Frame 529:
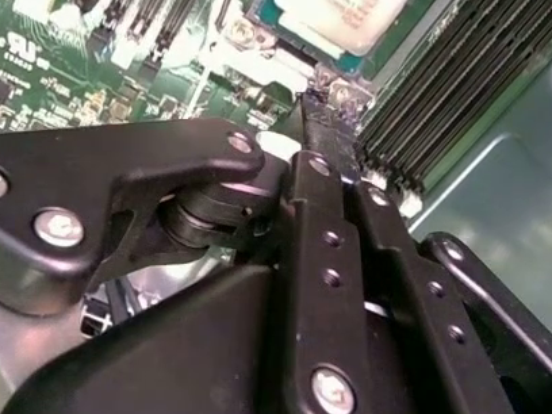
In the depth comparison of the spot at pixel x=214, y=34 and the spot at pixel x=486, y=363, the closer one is the spot at pixel x=486, y=363.
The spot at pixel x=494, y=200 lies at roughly 21.6cm from the camera.
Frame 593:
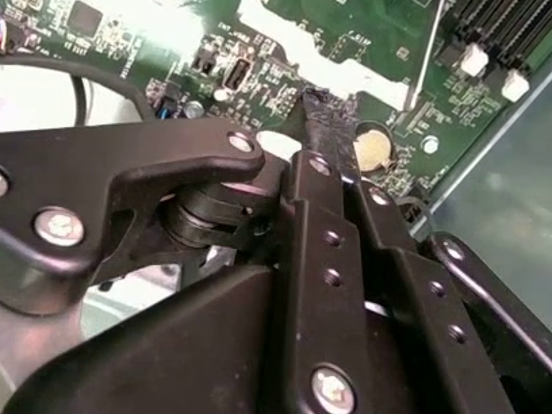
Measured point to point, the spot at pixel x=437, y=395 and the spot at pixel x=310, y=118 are 9.3cm apart.
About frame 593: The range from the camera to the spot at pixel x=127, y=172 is 8.7cm.
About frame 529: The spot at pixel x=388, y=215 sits 12.1cm from the camera.
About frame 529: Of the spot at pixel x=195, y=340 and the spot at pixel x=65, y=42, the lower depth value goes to the spot at pixel x=195, y=340.
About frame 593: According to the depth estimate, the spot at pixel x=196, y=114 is 21.8cm from the camera.
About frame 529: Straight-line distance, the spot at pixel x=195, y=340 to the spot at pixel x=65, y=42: 17.4cm.
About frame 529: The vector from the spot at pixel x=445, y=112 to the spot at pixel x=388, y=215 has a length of 12.1cm.
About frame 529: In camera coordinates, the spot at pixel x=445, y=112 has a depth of 22.5cm.
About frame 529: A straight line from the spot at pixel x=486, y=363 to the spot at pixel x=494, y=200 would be 14.7cm long.
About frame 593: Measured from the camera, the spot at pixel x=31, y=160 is 7.8cm away.
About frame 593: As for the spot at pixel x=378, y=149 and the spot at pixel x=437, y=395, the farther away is the spot at pixel x=378, y=149.
